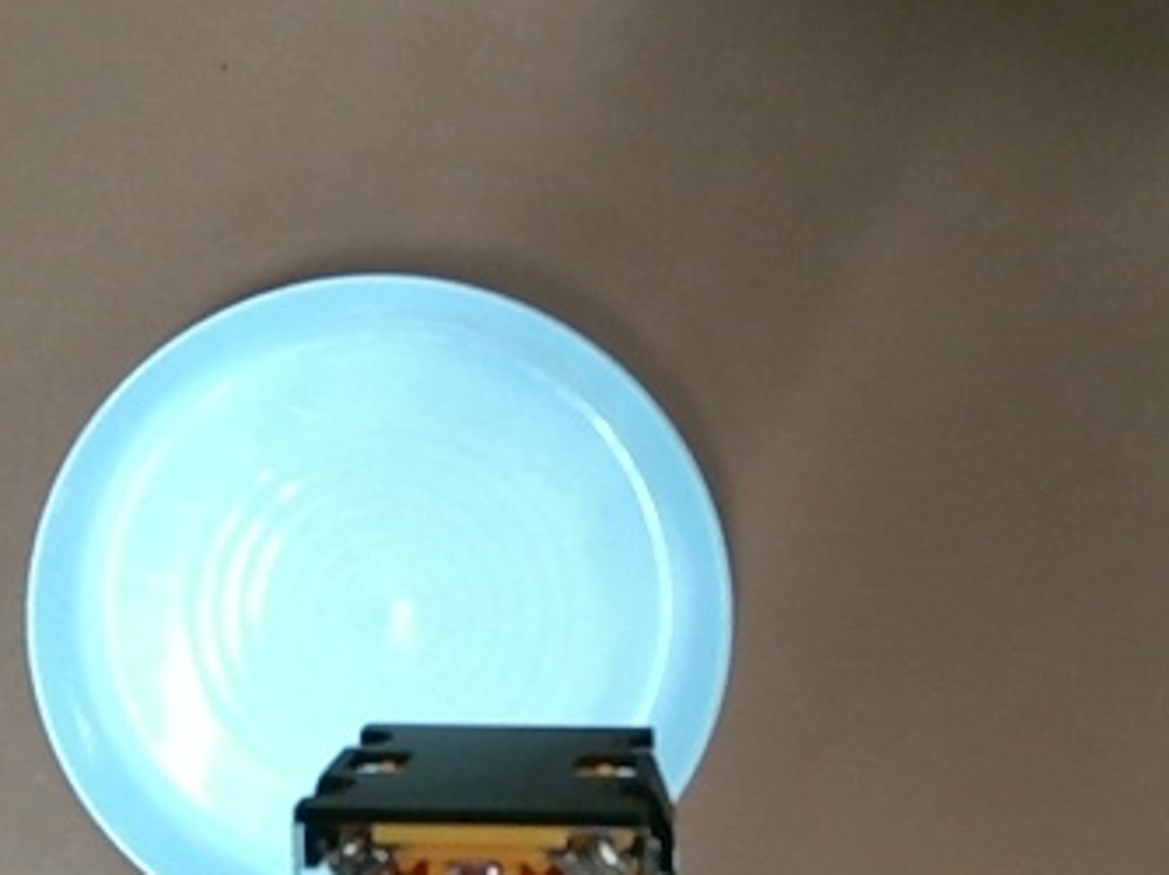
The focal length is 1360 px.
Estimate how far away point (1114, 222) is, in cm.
38.9
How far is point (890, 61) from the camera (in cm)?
37.6
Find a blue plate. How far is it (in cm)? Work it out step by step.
Position in the image: (379, 498)
Edges: (39, 697), (694, 462)
Apparent size = sqrt((694 - 39)^2 + (697 - 462)^2) = 696 px
Real size: about 18.5 cm
Depth = focal length * real size / apparent size = 1360 * 18.5 / 696 = 36.1 cm
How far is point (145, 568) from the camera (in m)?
0.363
